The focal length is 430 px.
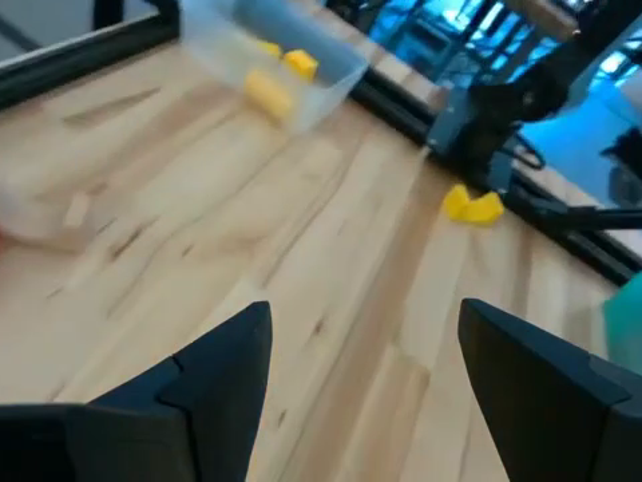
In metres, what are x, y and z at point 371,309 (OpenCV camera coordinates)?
(0.044, 0.060, 0.377)

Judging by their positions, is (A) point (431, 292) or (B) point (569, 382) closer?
(B) point (569, 382)

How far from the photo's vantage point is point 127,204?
33.8 cm

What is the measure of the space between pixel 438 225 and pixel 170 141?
293 millimetres

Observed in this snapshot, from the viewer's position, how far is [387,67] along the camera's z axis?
0.666m

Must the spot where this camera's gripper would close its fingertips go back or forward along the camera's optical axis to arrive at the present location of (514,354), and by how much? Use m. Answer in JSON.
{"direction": "back", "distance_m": 0.030}

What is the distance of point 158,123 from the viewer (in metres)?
0.402

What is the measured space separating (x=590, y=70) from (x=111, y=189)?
0.471m

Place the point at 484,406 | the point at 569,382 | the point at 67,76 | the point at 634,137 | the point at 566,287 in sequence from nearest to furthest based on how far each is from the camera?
the point at 569,382, the point at 484,406, the point at 67,76, the point at 566,287, the point at 634,137

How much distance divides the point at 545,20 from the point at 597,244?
4.127 feet

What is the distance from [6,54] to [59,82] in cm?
142.1

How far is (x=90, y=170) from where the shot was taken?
1.121ft

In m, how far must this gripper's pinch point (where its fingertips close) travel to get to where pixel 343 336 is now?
0.247

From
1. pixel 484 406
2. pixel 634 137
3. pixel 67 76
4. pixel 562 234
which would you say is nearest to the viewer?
pixel 484 406

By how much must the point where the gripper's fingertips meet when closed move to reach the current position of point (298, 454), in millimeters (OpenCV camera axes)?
(-26, 120, 172)

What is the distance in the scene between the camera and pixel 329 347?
33.8cm

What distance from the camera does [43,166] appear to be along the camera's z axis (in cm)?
32.7

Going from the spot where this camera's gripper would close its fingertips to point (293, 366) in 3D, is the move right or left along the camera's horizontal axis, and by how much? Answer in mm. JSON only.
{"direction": "left", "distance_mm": 31}

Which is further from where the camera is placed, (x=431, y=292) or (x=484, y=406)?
(x=431, y=292)

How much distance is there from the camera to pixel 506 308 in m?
0.454

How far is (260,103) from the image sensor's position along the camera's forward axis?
0.468 metres

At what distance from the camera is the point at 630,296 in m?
0.496

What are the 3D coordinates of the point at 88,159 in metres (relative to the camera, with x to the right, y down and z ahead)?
(-0.186, -0.065, 0.348)

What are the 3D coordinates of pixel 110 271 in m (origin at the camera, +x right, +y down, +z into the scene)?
(-0.146, 0.021, 0.301)

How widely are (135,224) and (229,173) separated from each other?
104 mm

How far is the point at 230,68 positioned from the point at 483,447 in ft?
1.422

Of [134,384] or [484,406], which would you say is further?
[484,406]
